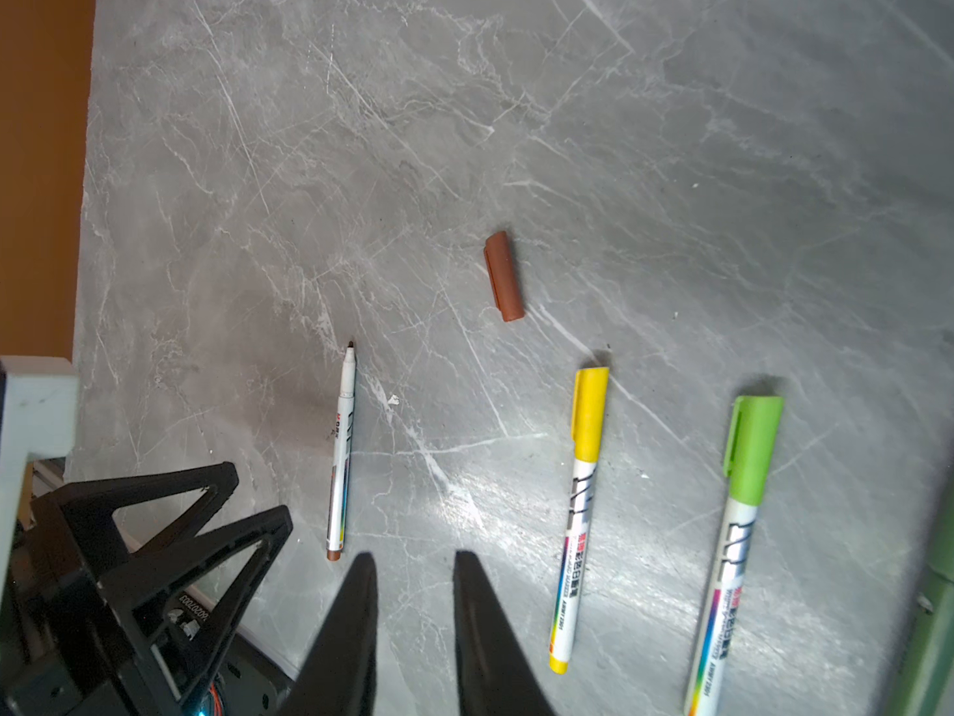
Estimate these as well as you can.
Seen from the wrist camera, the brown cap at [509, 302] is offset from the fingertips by 4.9 centimetres to the right.
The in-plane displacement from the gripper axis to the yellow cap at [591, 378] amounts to 8.3 centimetres to the right and 2.3 centimetres down.
